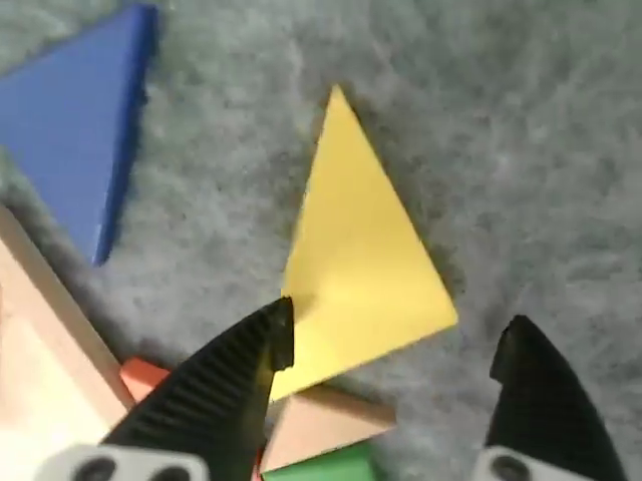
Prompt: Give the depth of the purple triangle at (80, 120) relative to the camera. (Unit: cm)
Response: About 10.9cm

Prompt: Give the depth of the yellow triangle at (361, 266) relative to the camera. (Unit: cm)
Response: About 12.7cm

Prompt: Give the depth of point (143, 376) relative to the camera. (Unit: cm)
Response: About 14.6cm

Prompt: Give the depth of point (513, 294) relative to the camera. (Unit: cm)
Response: About 13.0cm

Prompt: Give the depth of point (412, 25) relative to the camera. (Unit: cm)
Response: About 10.3cm

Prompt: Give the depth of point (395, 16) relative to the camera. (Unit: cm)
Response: About 10.3cm

